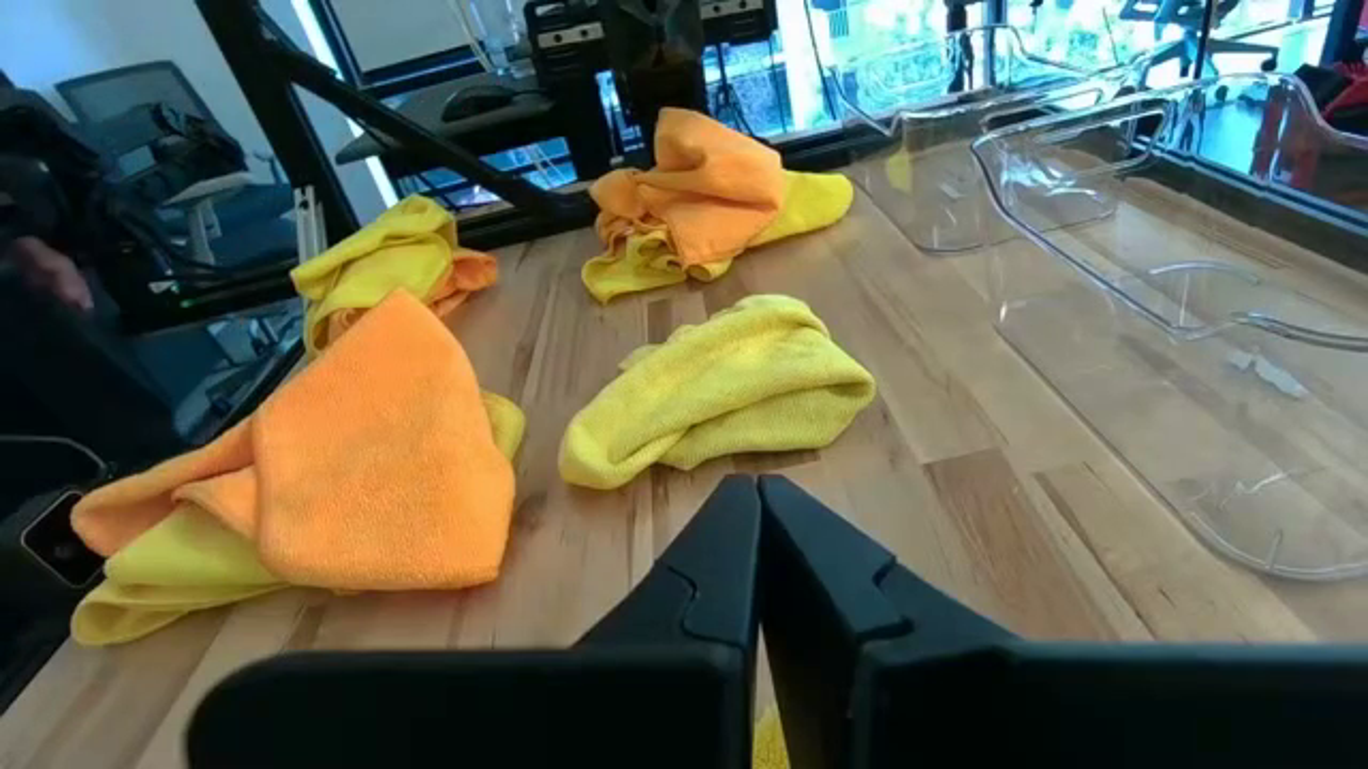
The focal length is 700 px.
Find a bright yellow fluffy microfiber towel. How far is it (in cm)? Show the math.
Pixel: (749, 385)
Edges: (577, 412), (850, 358)
Apparent size = √((850 − 577)² + (412 − 358)²) = 278 px
Real size ≈ 14.4 cm
Distance from the camera = focal length × real size ÷ apparent size = 700 × 14.4 ÷ 278 = 36.3 cm
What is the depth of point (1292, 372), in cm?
33.2
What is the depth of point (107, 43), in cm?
228.3
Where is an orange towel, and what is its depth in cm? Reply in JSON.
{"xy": [358, 477], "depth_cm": 34.5}
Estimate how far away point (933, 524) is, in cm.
30.4
